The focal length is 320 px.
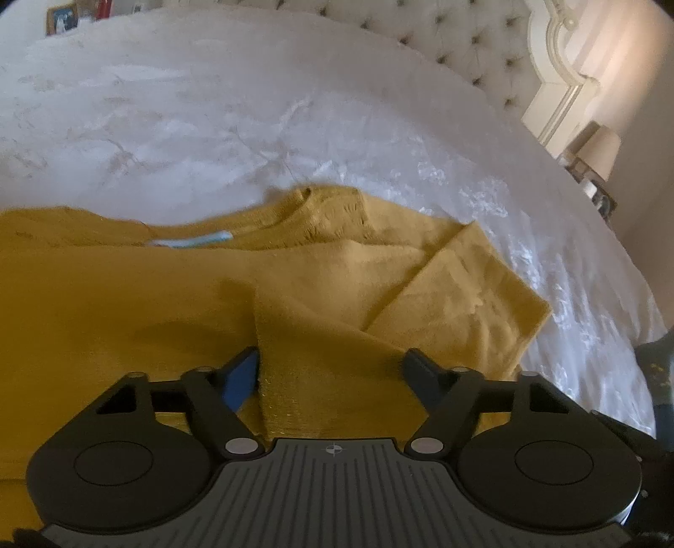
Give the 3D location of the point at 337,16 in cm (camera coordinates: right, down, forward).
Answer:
(1.0, -90.2, 78.1)

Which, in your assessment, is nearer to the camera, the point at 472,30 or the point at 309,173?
the point at 309,173

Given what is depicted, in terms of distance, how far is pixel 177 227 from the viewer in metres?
0.166

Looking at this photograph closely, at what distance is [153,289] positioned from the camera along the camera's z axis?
0.447 ft

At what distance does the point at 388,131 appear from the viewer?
404 mm

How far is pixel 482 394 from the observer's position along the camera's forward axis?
8.3 cm

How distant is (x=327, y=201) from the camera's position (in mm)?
226

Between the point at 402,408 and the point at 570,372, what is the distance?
8.43 inches

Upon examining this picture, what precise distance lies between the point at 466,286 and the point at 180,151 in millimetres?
243

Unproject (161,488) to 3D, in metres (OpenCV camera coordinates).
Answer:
(-0.033, 0.039, 0.044)

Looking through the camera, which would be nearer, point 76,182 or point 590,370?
point 76,182

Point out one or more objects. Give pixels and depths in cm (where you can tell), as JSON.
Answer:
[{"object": "white bedspread", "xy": [210, 105], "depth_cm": 27.8}, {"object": "mustard sweater", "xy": [126, 316], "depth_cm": 12.3}, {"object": "lamp", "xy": [597, 147]}]

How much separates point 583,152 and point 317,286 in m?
1.606

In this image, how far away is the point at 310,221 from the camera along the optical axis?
20.7 centimetres

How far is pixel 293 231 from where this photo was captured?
0.648ft

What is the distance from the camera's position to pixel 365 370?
0.444 feet

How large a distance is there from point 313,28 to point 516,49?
0.760m

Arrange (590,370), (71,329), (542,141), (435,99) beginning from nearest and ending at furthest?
(71,329) → (590,370) → (435,99) → (542,141)
